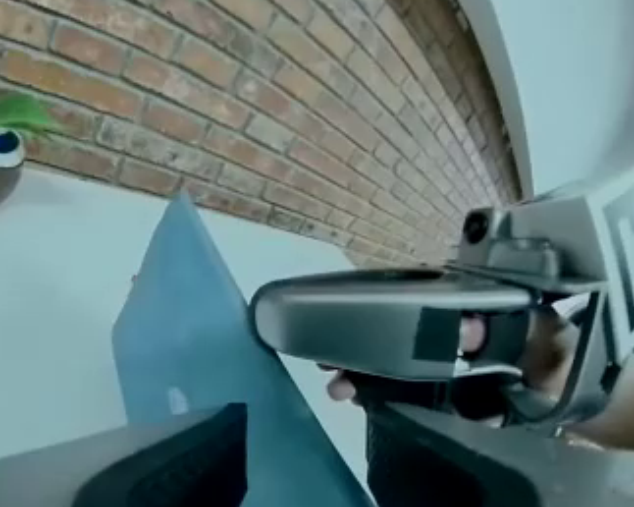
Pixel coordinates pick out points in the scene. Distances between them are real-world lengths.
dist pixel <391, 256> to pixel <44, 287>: 119.9 cm
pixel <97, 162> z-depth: 43.8 cm
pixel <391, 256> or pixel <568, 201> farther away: pixel <391, 256>
